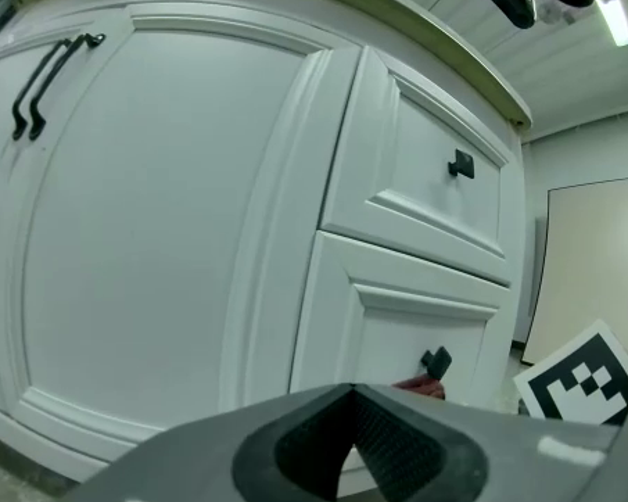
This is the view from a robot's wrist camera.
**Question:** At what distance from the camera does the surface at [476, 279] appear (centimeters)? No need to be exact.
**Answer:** 20 centimeters or so.

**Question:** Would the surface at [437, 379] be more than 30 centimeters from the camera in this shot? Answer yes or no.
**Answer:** no

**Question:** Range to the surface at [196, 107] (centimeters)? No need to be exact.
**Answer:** Looks like 15 centimeters.

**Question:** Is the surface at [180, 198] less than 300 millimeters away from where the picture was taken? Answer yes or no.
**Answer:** yes

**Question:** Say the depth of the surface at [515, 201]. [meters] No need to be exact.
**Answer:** 0.24 meters from the camera.

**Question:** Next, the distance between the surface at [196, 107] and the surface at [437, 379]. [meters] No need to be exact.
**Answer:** Around 0.32 meters.

